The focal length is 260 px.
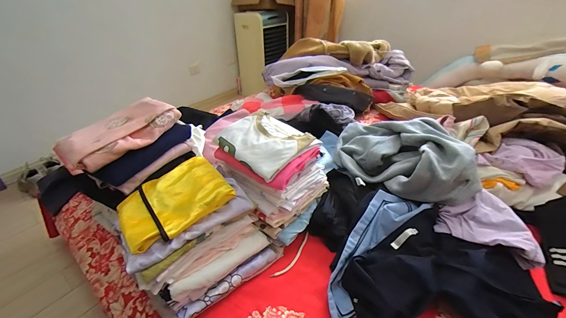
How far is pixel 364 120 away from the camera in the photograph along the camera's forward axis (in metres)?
1.36

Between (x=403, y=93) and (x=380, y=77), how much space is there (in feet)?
0.59

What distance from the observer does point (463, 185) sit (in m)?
0.65

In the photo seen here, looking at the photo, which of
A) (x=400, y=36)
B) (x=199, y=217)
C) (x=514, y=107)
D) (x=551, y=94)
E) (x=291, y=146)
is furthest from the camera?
(x=400, y=36)

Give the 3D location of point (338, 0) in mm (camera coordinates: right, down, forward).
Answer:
(454, -1290, 2128)

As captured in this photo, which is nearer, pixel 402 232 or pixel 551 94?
pixel 402 232

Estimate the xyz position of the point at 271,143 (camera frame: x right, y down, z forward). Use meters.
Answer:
(-0.028, -0.036, 0.626)

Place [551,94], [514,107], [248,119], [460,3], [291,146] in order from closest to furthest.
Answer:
[291,146] < [248,119] < [514,107] < [551,94] < [460,3]

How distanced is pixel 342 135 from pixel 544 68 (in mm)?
1389

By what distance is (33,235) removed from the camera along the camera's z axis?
1.18 metres

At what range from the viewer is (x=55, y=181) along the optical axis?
890mm

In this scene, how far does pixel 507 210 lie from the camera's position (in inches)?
25.70

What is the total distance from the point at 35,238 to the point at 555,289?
5.960 ft

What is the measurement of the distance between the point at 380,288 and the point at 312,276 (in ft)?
0.54

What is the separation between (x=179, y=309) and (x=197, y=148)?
21.82 inches

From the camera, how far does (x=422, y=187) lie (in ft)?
2.14

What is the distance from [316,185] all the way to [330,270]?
0.21 meters

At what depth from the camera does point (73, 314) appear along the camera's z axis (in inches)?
34.95

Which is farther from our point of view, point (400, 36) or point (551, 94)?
point (400, 36)

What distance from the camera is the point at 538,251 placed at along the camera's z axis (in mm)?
565

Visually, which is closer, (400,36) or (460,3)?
(460,3)

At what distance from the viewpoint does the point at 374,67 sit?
1.40m

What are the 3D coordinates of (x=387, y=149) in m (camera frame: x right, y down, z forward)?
(0.340, -0.031, 0.846)
